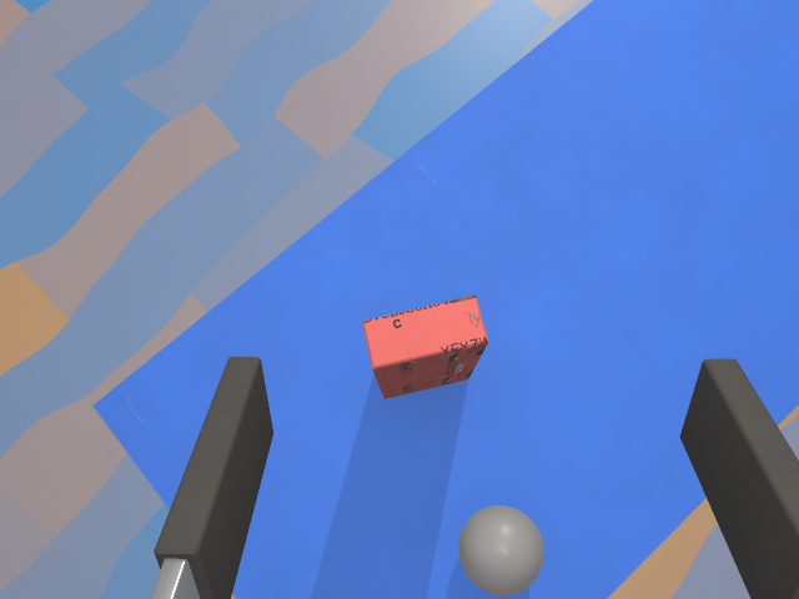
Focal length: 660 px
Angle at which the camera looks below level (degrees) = 75
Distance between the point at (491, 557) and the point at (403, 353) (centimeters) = 10.9
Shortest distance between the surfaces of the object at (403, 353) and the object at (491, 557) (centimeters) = 6.4
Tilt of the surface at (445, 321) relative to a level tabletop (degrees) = 0
